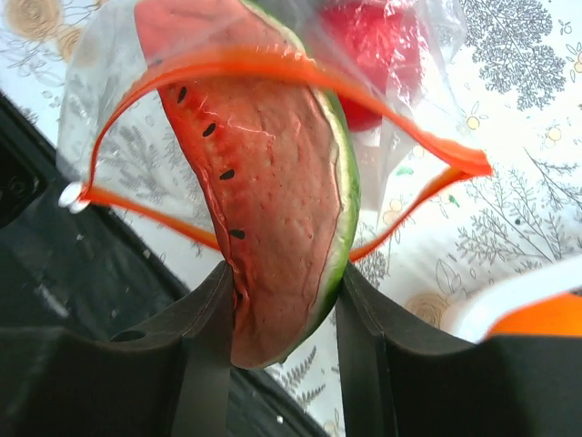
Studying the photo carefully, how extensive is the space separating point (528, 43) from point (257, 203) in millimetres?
259

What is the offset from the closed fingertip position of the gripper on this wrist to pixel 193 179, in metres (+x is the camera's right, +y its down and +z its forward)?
(-0.068, -0.049, 0.104)

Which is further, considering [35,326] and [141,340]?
[35,326]

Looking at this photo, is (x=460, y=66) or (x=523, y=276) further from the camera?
(x=460, y=66)

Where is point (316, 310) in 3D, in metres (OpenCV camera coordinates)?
(0.009, 0.031, 0.127)

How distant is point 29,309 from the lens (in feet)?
0.821

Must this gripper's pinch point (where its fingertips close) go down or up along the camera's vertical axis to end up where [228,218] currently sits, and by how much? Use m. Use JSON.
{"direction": "up", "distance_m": 0.020}

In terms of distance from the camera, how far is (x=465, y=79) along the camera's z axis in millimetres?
257

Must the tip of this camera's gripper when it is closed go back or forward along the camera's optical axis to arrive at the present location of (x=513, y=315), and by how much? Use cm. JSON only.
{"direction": "forward", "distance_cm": 5.1}

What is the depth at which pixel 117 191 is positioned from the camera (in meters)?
0.252

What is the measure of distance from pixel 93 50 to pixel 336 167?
0.231 m

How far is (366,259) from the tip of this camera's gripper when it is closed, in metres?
0.119

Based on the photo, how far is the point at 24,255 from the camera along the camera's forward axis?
0.828 ft

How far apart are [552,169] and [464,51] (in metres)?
0.107

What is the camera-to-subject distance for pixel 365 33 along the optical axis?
157mm

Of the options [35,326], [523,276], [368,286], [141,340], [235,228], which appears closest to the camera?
[141,340]

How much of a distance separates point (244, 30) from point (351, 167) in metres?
0.060

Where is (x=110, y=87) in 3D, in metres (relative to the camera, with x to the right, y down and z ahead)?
(-0.127, -0.095, 0.249)

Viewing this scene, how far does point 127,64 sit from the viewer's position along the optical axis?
0.803ft

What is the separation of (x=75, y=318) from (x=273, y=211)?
206mm

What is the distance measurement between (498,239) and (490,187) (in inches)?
1.52

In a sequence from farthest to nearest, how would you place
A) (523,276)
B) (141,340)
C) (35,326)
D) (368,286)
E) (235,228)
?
(35,326) > (523,276) > (235,228) > (368,286) > (141,340)

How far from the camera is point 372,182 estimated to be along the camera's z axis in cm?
25.5

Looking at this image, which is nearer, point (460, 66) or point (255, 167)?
point (255, 167)

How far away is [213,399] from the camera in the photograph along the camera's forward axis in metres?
0.100

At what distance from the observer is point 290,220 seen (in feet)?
0.406

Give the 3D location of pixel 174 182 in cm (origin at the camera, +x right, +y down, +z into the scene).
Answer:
(-8.3, -2.8, 25.3)
